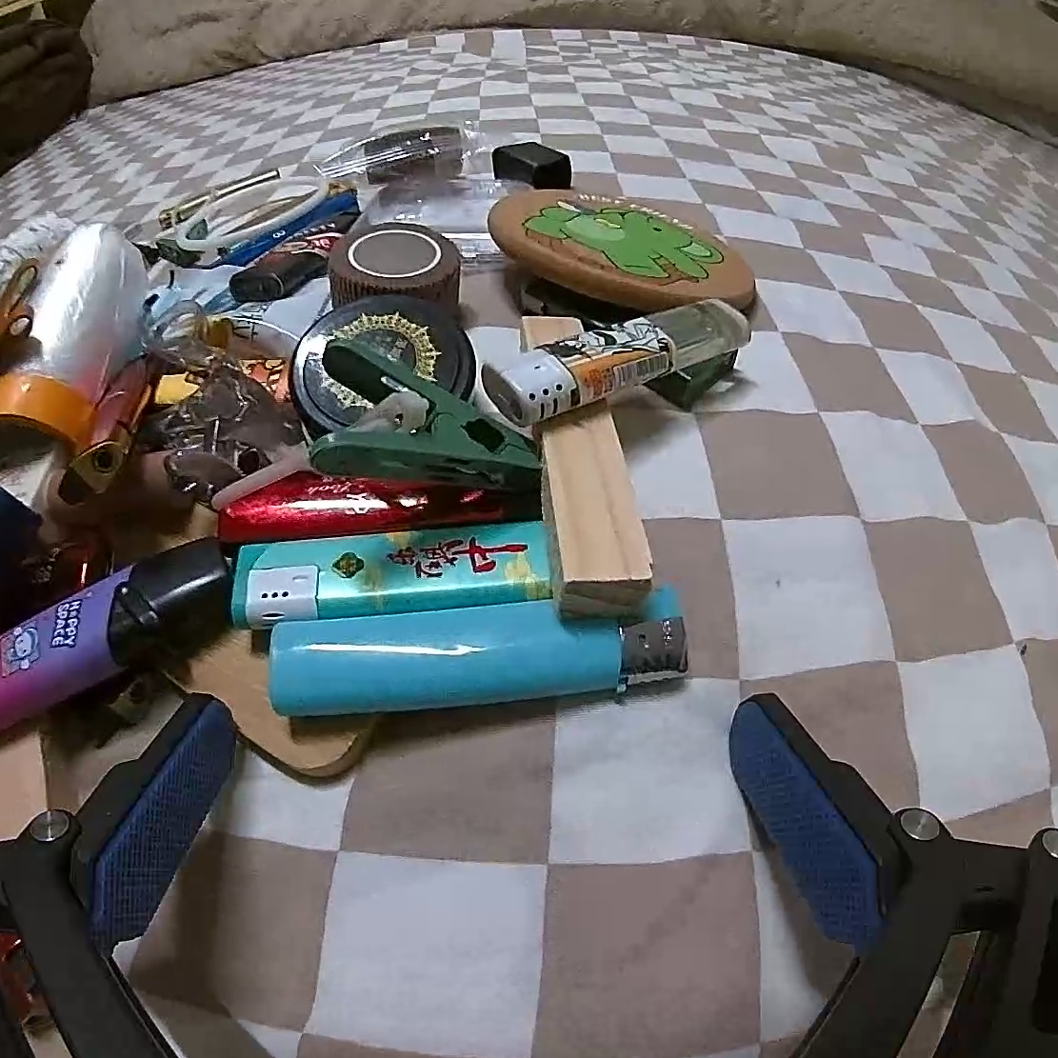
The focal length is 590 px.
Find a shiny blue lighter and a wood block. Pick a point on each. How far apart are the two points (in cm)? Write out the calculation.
Shiny blue lighter: at (477, 655), depth ≈ 10.7 cm
Wood block: at (599, 548), depth ≈ 10.8 cm
Difference across the image ≈ 3.0 cm
Depth difference = 10.8 − 10.7 = 0.1 cm
Straight-line distance = √(difference across the image² + depth difference²) = √(3.0² + 0.1²) = 3.0 cm
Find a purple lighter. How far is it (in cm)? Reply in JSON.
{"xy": [170, 599], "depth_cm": 11.4}
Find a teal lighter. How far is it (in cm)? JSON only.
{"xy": [482, 565], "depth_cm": 12.1}
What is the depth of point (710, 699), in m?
0.107
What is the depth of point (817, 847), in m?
0.069
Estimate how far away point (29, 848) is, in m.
0.055
